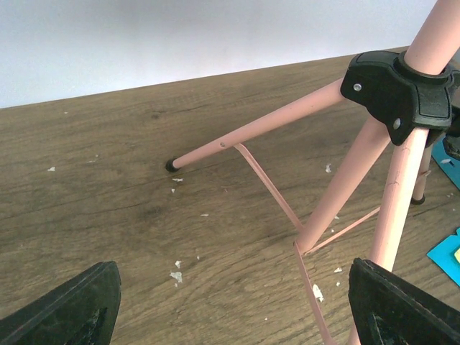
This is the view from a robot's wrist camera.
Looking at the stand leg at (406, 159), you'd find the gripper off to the left in this shot.
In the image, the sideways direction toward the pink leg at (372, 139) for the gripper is right.
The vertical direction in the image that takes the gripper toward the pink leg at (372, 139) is up.
